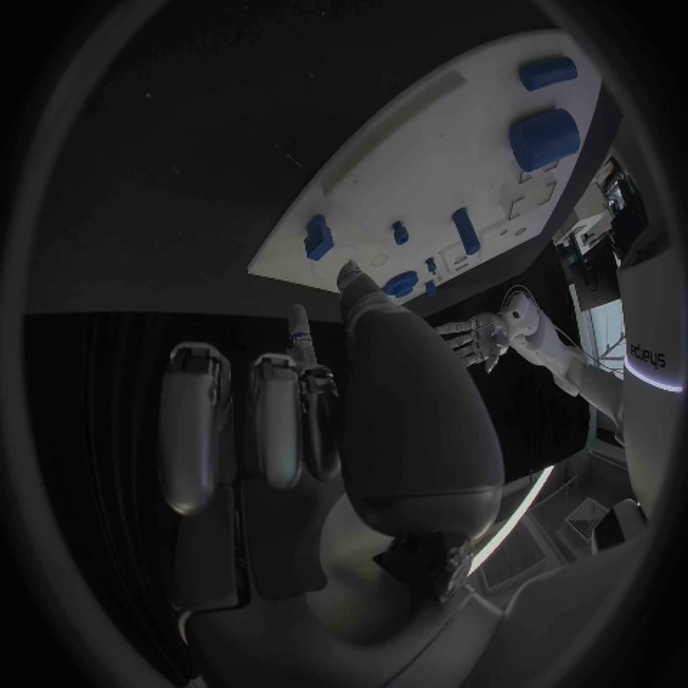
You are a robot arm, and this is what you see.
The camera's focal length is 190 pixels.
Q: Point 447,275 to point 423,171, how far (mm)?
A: 321mm
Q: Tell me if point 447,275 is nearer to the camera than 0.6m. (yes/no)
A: Yes
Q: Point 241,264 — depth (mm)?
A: 182mm
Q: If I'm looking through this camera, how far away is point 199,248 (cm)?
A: 13.9cm
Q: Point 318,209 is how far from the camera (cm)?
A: 14.2cm
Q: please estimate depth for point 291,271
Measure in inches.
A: 8.4in
